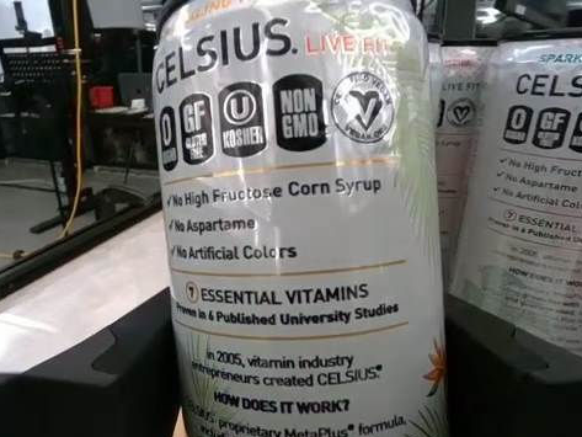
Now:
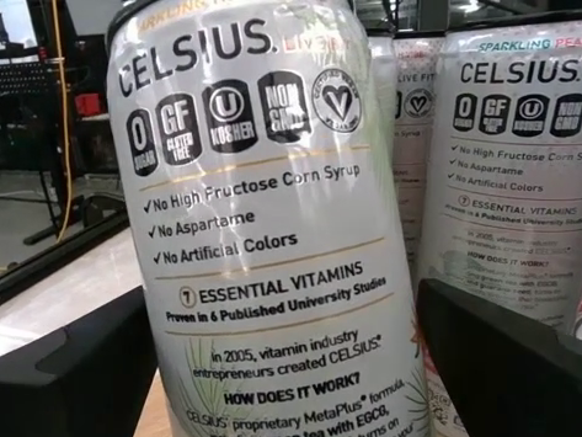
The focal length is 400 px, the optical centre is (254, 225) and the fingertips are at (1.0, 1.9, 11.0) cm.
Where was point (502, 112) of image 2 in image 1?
[560, 126]
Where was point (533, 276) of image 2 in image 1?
[578, 296]
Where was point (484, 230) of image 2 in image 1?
[529, 247]
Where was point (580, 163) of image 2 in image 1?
out of view
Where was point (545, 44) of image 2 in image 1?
out of view
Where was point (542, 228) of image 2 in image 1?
out of view
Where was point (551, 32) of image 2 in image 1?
out of view
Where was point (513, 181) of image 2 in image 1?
[566, 198]
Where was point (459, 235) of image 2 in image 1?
[501, 250]
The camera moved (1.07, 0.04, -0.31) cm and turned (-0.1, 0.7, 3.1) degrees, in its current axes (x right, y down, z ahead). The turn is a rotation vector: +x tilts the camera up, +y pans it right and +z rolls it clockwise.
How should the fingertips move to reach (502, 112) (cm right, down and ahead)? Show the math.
In image 1: (560, 126)
Lens distortion: small
With the camera's turn undone = (560, 126) rotated by (0.1, -0.7, -3.1) degrees = (547, 110)
Parallax in x = 547 - 502 = 45 px
Pixels from centre = 547 - 254 = 293 px
Depth = (focal length · move right - pixels from centre · move ahead) / parallax = (400 · 1.07 - 293 · (-0.31)) / 45 = (428 - (-90.83)) / 45 = 518.83 / 45 = 11.5 cm
Right of the camera = (x - centre x) · depth / focal length = (502 - 254) · 11.5 / 400 = 7.1 cm
Down from the camera = (y - centre y) · depth / focal length = (112 - 225) · 11.5 / 400 = -3.2 cm
From the fingertips = (right, down, depth) - fingertips = (7.1, -3.2, 11.5) - (1.0, 1.9, 11.0) = (6.1, -5.1, 0.5) cm
Between the fingers? no
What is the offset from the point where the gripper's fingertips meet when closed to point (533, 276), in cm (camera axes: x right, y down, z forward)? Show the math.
In image 1: (578, 296)
Lens distortion: small
With the camera's turn undone = (578, 296) rotated by (0.1, -0.7, -3.1) degrees = (573, 277)
Parallax in x = 573 - 533 = 40 px
Pixels from centre = 573 - 254 = 319 px
Depth = (focal length · move right - pixels from centre · move ahead) / parallax = (400 · 1.07 - 319 · (-0.31)) / 40 = (428 - (-98.89)) / 40 = 526.89 / 40 = 13.2 cm
Right of the camera = (x - centre x) · depth / focal length = (533 - 254) · 13.2 / 400 = 9.2 cm
Down from the camera = (y - centre y) · depth / focal length = (276 - 225) · 13.2 / 400 = 1.7 cm
From the fingertips = (right, down, depth) - fingertips = (9.2, 1.7, 13.2) - (1.0, 1.9, 11.0) = (8.2, -0.2, 2.2) cm
Between the fingers? no
